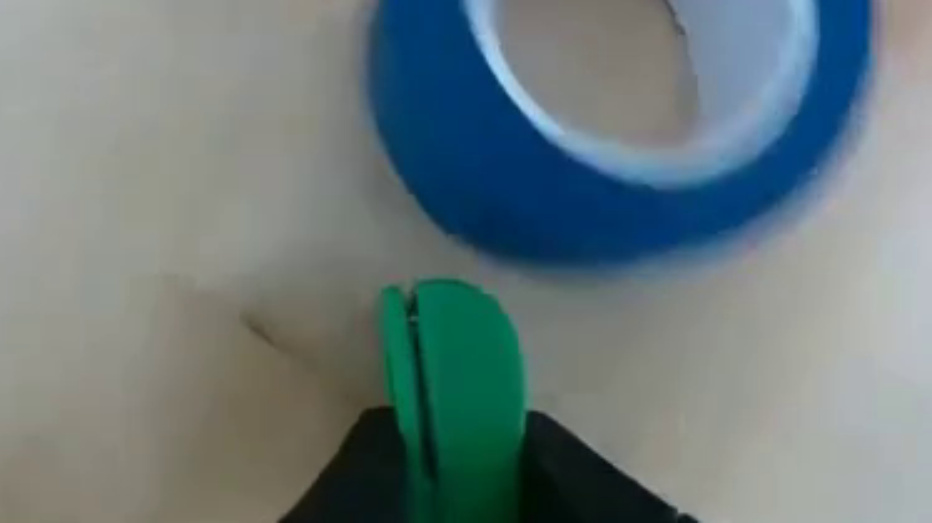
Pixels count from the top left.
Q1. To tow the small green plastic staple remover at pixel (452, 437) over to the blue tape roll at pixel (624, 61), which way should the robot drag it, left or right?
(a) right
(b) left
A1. a

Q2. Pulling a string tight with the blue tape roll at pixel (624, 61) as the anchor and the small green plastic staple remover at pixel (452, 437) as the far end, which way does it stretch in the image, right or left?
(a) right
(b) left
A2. b

